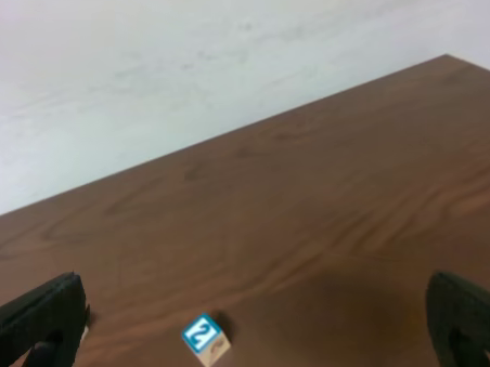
Question: Need the left-right offset of the block at pixel [204, 336] wrt the fingertips. No need to be exact. Tell me briefly.
Answer: Taken left-right from the claw, the block at pixel [204, 336] is located 0.04 m left.

Question: From this vantage point, how far off is the block at pixel [204, 336]? No need to be exact. Tell me briefly.
Answer: The depth of the block at pixel [204, 336] is 0.32 m.

